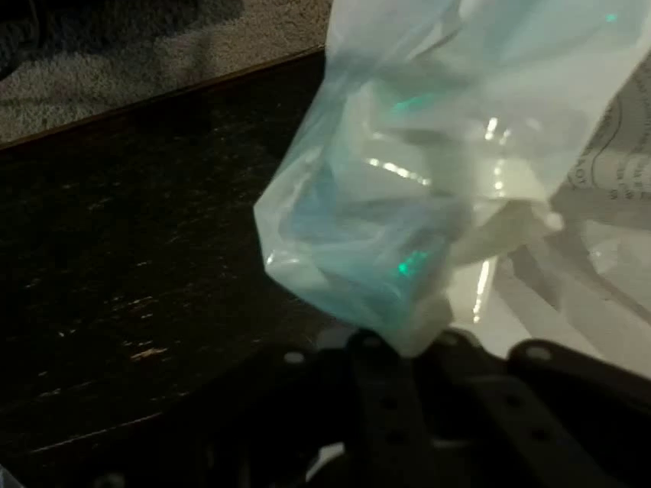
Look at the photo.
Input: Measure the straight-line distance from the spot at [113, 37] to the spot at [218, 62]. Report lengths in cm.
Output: 15.6 centimeters
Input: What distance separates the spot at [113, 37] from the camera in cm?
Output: 80.2 centimeters
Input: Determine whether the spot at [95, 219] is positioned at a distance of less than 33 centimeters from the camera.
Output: no
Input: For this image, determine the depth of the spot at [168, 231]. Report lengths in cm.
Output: 46.9 centimeters
